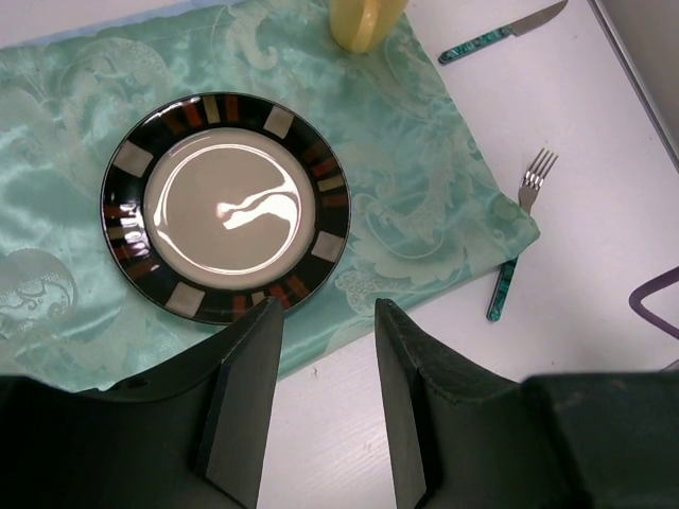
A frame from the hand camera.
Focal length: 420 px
the green placemat at pixel [424, 191] → the fork at pixel [504, 284] length (mm) = 134
the fork at pixel [504, 284] depth (from camera) (mm) = 453
the surface at [189, 113]/the surface at [421, 55] closer to camera = surface at [189, 113]
distance camera to the striped-rim plate at pixel [228, 207] (mm) = 396
the surface at [646, 18] depth value (mm) = 571
the surface at [209, 340] or the surface at [29, 95] farther away = surface at [29, 95]
point-to-point distance the surface at [421, 55]–the striped-rim plate at pixel [228, 207] (mm) = 291
